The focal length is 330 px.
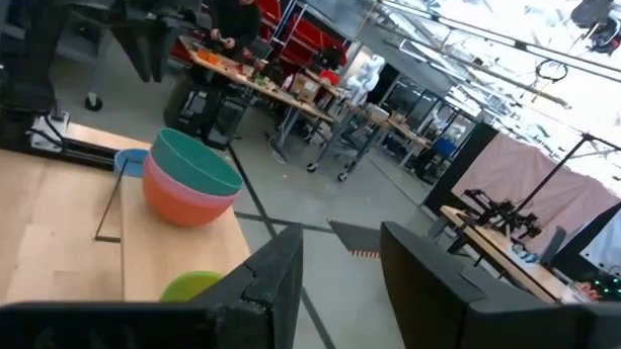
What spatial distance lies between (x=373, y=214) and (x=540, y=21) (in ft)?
9.591

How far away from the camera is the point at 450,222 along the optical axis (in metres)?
2.470

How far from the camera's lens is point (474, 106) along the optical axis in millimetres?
4897

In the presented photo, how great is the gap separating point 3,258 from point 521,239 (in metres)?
3.418

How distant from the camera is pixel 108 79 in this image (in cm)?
322.8

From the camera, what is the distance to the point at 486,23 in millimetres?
4276

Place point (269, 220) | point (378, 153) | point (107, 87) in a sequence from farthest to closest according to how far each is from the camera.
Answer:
point (378, 153) → point (107, 87) → point (269, 220)

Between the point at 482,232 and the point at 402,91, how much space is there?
333.8cm

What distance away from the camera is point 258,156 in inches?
141.79

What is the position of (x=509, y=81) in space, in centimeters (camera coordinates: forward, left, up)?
(457.4, -277.3, 130.1)

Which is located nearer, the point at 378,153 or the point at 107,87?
the point at 107,87

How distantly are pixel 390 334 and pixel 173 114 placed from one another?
2565mm

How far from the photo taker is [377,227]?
3665 mm

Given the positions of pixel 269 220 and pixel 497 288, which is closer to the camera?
pixel 497 288

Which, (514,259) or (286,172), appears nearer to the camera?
(514,259)

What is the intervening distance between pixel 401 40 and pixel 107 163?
5213 millimetres

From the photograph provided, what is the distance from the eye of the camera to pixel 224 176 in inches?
21.42

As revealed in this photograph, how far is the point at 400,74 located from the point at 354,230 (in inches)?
120.92

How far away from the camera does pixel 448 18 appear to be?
4.571 meters

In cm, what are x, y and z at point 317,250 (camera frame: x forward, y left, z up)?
(261.3, -5.6, -60.8)

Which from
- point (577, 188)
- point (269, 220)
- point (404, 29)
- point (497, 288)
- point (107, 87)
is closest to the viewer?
point (497, 288)

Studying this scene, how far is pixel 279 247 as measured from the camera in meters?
0.083

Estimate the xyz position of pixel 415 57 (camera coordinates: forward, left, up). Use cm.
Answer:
(511.6, -164.0, 182.8)
